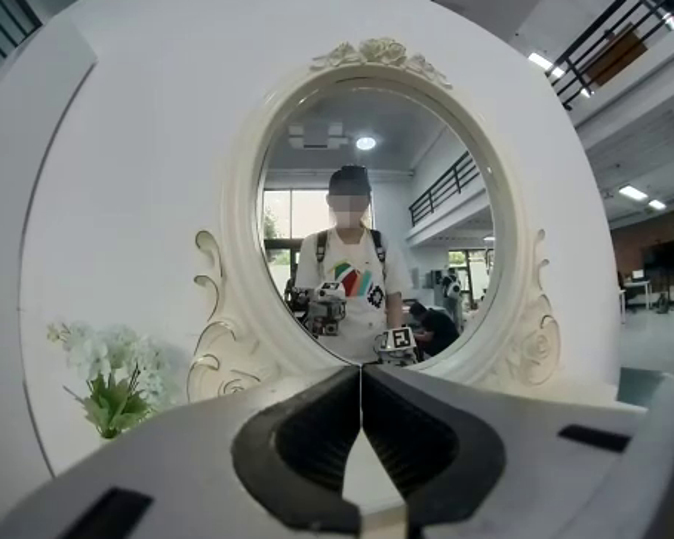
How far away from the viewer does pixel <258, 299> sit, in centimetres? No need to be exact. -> approx. 29 cm
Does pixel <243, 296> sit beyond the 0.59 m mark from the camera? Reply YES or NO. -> NO
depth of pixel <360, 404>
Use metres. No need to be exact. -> approx. 0.11 m
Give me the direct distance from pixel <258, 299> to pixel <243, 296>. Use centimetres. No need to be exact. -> approx. 2 cm
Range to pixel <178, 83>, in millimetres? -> approx. 320 mm
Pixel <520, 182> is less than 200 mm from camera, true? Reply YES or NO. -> NO
